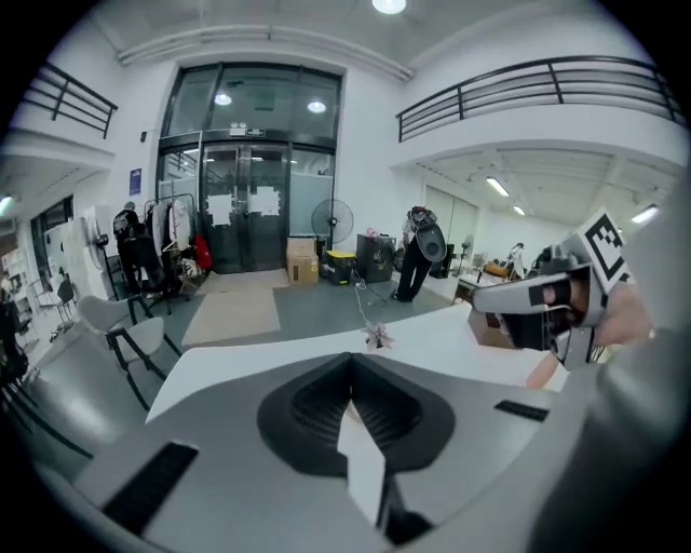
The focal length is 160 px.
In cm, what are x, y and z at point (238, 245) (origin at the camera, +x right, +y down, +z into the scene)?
(-208.8, -56.2, 272.5)

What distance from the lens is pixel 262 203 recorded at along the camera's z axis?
269.6 centimetres

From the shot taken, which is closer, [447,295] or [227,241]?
[227,241]

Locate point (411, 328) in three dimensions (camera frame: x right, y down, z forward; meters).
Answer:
(0.220, 0.186, 0.531)

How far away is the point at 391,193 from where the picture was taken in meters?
3.42

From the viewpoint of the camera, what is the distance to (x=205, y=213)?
228.2cm

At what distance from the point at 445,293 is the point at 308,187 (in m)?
3.56

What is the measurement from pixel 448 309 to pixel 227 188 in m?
3.54

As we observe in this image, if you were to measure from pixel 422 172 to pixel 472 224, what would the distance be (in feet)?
10.62

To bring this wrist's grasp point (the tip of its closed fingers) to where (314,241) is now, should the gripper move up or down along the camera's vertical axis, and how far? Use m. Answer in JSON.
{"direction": "up", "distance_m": 0.703}

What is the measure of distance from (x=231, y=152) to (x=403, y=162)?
329.4 centimetres

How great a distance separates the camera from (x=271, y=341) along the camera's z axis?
4.585 feet

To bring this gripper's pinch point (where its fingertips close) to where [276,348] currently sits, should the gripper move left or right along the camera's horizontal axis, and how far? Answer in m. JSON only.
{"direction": "left", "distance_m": 0.204}

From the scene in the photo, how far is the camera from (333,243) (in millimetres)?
3175

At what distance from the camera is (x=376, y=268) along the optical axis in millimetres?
2998

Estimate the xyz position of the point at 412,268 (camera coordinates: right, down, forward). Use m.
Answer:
(0.902, -0.098, 2.196)

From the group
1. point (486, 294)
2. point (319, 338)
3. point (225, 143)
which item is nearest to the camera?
point (486, 294)

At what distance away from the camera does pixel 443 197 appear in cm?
418.9

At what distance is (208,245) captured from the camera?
2.48 metres

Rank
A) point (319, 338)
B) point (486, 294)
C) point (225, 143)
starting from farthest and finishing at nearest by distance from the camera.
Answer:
1. point (225, 143)
2. point (319, 338)
3. point (486, 294)

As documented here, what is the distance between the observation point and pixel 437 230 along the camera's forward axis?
5.891ft

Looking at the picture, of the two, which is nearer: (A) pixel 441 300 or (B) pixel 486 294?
(B) pixel 486 294

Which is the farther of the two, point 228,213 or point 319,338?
point 228,213

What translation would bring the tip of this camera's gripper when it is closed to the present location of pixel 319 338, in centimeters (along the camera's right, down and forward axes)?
(-9.5, 13.5, 35.3)

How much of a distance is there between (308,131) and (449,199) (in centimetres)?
433.6

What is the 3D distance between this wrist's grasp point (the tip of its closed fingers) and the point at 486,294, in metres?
0.14

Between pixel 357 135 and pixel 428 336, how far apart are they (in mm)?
3766
